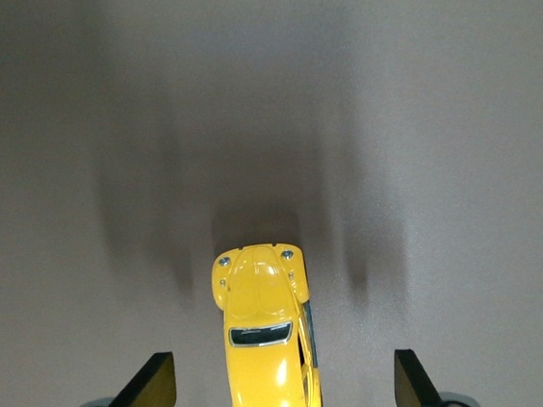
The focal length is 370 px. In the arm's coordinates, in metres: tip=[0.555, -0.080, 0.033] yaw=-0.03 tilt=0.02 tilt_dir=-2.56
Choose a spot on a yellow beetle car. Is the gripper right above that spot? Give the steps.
Yellow beetle car: at (260, 283)
Going straight down, the gripper lands at: (286, 350)
Error right in the image: about -0.012 m
Error up in the image: about 0.030 m
Image right, in the arm's axes = (cos(yaw), sin(yaw)) = (cos(-0.03), sin(-0.03)) = (1.000, -0.030)
Image up, in the arm's axes = (-sin(yaw), cos(yaw)) = (0.030, 1.000)
Move = error right * image right + error up * image up = -0.012 * (1.000, -0.030) + 0.030 * (0.030, 1.000) = (-0.011, 0.030) m
New position = tip + move = (0.555, -0.080) + (-0.011, 0.030) = (0.544, -0.050) m
Distance to move = sqrt((-0.011)^2 + 0.030^2) = 0.032 m
Lined up (within 0.02 m)? 0.032 >= 0.02, so no
